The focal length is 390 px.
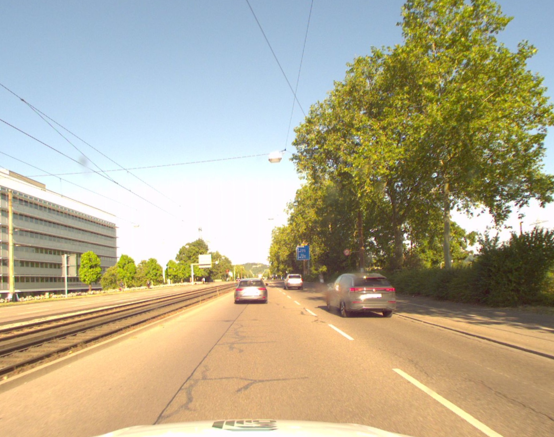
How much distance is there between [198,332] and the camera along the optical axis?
33.4 ft

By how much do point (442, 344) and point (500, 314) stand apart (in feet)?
22.7

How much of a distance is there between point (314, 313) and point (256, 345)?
806 cm

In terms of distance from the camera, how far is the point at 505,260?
55.7ft

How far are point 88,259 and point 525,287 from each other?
197 feet

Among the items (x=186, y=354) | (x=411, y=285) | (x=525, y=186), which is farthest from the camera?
(x=411, y=285)

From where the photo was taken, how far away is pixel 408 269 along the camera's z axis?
30395 millimetres

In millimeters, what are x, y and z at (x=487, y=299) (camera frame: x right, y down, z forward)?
(8842, 3485, 17323)

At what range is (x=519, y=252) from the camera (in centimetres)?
1707

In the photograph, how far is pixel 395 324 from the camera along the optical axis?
1238 centimetres

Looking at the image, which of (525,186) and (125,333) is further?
(525,186)

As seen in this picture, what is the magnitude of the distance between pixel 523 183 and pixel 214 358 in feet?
63.9

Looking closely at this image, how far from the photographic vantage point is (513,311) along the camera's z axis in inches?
591

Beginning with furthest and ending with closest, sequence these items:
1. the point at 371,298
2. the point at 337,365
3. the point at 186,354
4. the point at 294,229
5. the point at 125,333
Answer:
the point at 294,229 > the point at 371,298 > the point at 125,333 > the point at 186,354 > the point at 337,365

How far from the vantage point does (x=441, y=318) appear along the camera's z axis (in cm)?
1373

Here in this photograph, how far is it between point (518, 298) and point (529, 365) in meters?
10.6

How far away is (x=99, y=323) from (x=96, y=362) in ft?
28.9

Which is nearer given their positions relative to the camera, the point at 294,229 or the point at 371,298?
the point at 371,298

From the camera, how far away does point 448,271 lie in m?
21.2

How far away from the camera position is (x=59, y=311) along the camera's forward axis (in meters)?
22.4

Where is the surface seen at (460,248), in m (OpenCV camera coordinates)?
(20.46, 3.59, 46.54)

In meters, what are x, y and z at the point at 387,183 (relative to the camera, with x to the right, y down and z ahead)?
(7.57, -2.30, 29.19)

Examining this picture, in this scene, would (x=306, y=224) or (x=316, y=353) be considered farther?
(x=306, y=224)
